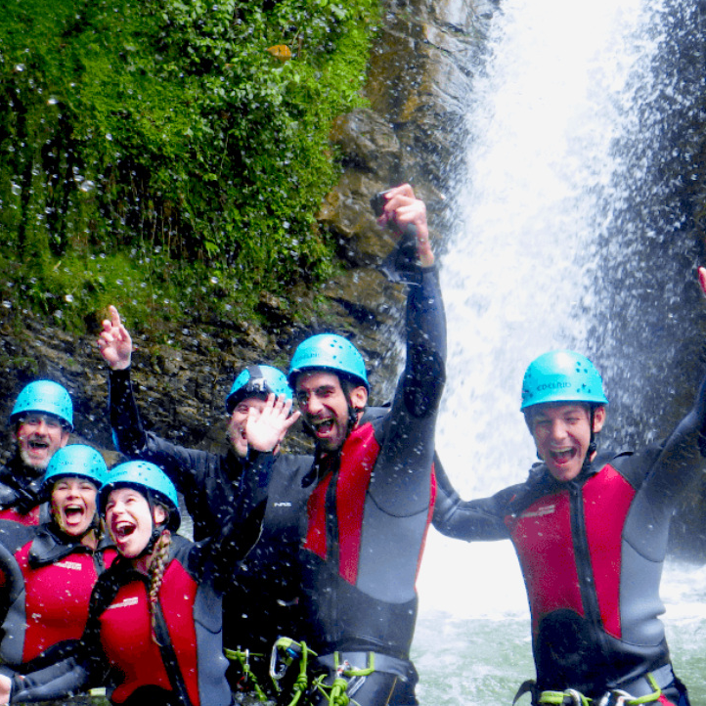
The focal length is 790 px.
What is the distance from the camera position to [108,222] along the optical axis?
9467 millimetres

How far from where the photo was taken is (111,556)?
3834 mm

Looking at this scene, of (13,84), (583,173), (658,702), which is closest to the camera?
(658,702)

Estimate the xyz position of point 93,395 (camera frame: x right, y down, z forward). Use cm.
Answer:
(-306, 50, 916)

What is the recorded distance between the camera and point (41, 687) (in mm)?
3252

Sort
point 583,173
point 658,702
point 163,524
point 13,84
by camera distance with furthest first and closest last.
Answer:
point 583,173
point 13,84
point 163,524
point 658,702

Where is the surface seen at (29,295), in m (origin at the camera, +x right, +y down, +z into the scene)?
(-3.76, -0.67, 9.01)

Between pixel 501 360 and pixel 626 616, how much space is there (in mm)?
7418

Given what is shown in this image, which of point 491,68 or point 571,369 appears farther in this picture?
point 491,68

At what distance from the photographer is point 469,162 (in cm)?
1103

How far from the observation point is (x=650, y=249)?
987 cm

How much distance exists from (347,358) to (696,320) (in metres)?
7.30

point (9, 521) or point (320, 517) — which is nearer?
point (320, 517)

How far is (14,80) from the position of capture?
358 inches

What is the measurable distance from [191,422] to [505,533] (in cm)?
676

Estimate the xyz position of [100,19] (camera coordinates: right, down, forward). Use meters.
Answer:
(-3.19, -4.21, 9.85)

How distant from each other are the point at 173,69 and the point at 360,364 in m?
8.05

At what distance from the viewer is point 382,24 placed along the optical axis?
11375mm

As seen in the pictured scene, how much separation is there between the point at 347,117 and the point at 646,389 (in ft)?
16.8

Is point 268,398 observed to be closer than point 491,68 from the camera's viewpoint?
Yes

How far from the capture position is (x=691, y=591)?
7.48 meters

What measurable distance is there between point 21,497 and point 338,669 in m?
2.17

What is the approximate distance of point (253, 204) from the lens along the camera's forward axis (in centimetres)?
1004
